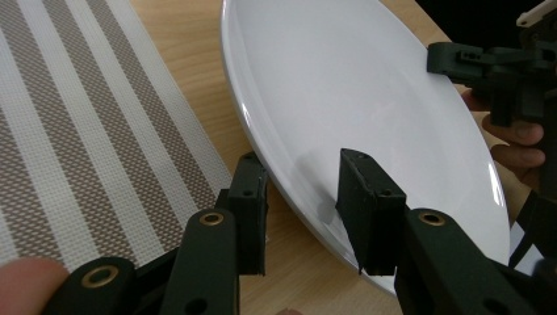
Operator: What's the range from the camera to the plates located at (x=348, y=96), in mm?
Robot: About 187 mm.
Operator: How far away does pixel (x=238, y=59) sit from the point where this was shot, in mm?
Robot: About 117 mm.
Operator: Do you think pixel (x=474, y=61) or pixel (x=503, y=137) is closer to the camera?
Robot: Pixel (x=474, y=61).
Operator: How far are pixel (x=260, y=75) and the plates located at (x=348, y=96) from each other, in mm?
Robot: About 71 mm.
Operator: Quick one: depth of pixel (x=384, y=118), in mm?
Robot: About 194 mm.
